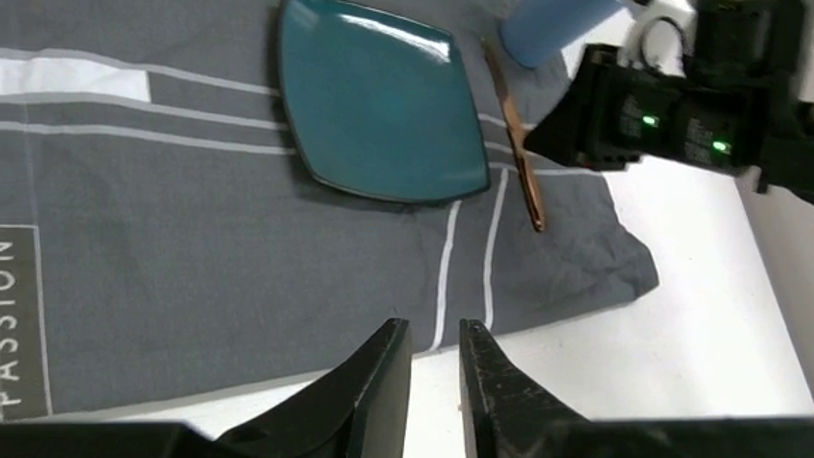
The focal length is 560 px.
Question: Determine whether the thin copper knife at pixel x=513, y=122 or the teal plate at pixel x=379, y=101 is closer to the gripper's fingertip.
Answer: the teal plate

